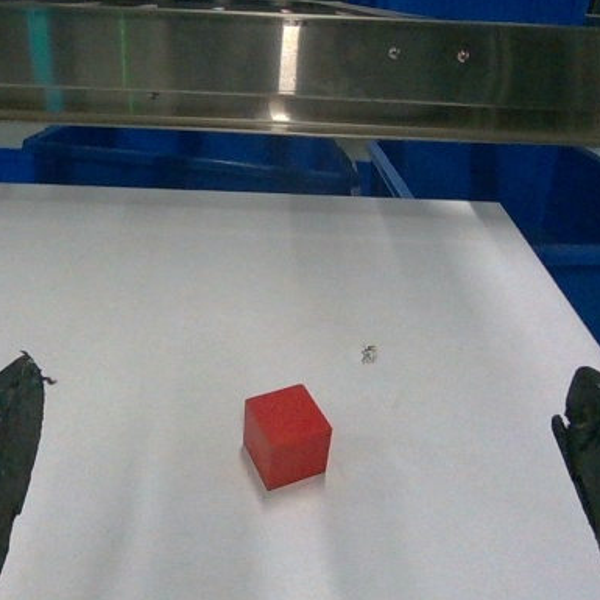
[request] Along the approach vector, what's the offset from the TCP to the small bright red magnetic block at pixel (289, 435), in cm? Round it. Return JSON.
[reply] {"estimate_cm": 15}
